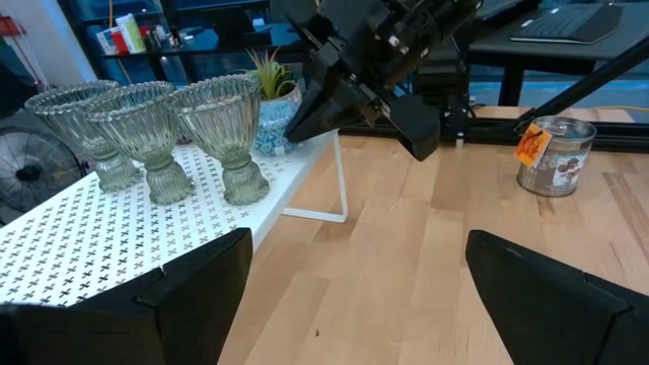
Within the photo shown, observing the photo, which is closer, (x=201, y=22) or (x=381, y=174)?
(x=381, y=174)

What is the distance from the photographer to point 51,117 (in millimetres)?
247

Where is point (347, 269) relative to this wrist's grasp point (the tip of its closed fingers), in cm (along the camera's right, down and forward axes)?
(1.4, 8.4, 29.6)

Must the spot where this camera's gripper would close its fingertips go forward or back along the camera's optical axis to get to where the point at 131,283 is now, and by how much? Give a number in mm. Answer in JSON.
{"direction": "back", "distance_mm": 43}

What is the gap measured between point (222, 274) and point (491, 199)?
0.480 metres

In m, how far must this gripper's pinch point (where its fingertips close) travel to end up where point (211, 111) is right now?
0.160

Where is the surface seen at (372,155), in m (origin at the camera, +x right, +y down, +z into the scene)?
(0.086, -0.058, 0.626)

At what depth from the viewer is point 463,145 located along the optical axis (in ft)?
2.029

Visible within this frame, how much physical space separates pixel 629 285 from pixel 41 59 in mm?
5547

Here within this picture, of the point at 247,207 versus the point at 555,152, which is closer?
the point at 247,207

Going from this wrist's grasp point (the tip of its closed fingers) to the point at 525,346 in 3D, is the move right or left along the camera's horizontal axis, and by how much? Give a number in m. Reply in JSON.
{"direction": "right", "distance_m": 0.038}

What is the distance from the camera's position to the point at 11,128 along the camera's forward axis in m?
1.946

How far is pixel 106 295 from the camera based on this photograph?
0.061 metres

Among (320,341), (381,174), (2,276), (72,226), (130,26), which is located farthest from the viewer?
(130,26)

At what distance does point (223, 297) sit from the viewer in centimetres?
8.5

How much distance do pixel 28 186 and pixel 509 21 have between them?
8.627 ft

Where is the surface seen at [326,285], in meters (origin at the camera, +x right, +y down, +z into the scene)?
(-0.002, 0.118, 0.389)

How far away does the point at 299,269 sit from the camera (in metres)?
0.415

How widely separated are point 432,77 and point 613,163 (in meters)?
0.318

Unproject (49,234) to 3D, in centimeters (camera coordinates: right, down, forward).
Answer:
(-23.2, 4.1, 27.1)

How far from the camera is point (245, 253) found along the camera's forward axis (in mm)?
101

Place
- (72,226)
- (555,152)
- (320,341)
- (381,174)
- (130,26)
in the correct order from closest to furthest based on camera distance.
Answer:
(72,226)
(320,341)
(555,152)
(381,174)
(130,26)

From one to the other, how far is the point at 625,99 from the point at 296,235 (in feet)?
10.128

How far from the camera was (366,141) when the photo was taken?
2.219 feet

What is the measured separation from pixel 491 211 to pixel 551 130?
13.3 centimetres

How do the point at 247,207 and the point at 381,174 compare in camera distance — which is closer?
the point at 247,207

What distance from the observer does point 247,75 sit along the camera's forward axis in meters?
0.259
